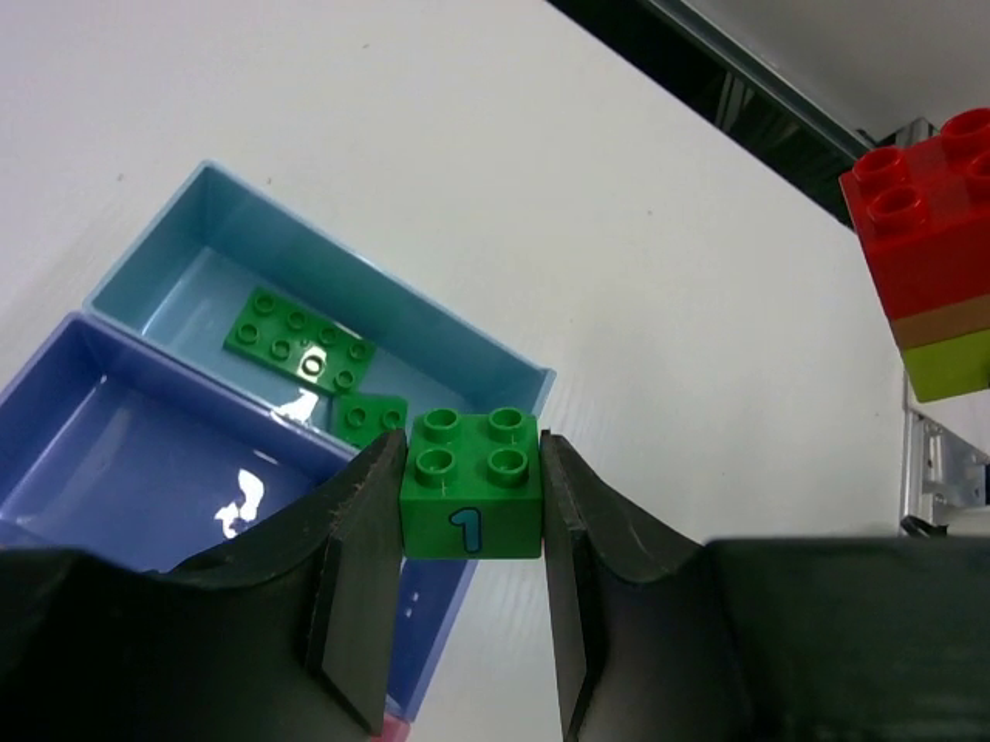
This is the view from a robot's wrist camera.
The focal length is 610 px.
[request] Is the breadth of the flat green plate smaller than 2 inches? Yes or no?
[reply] Yes
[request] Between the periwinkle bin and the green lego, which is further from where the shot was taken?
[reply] The periwinkle bin
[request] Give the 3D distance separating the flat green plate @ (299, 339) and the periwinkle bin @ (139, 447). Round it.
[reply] 3 inches
